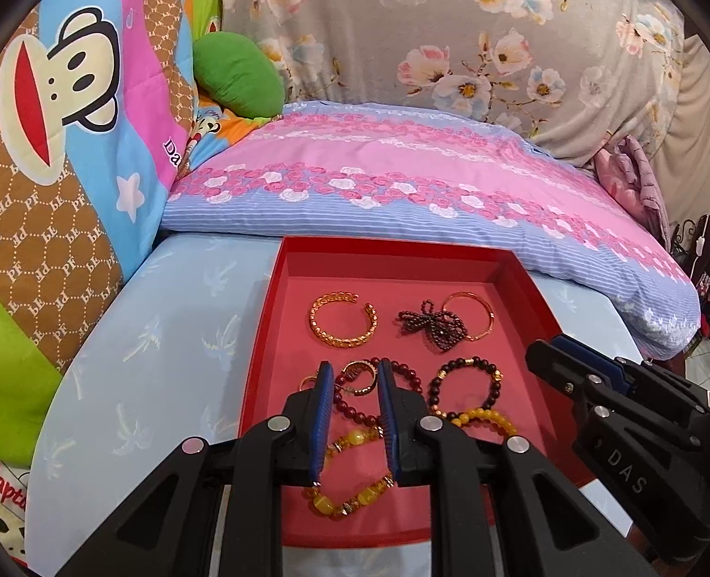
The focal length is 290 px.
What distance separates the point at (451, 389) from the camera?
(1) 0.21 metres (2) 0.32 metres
(1) 0.21 metres

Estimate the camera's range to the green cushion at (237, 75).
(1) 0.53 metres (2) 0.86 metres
(1) 0.53 metres

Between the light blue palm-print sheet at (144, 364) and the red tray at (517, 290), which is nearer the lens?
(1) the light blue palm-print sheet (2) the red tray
(1) the light blue palm-print sheet

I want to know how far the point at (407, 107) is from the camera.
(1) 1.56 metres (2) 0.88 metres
(2) 0.88 metres

